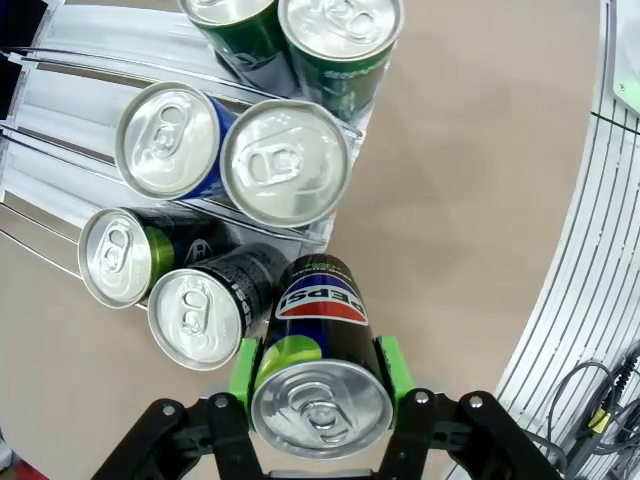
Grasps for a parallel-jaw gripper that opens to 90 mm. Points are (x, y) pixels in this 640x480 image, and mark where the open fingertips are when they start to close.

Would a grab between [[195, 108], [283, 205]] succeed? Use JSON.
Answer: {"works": false, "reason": "too_narrow"}

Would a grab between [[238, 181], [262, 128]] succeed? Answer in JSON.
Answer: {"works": false, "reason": "too_narrow"}

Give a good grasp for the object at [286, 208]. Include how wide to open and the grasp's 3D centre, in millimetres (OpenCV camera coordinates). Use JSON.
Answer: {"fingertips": [[224, 222], [252, 89]], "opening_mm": 66, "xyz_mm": [-40, -42, 165]}

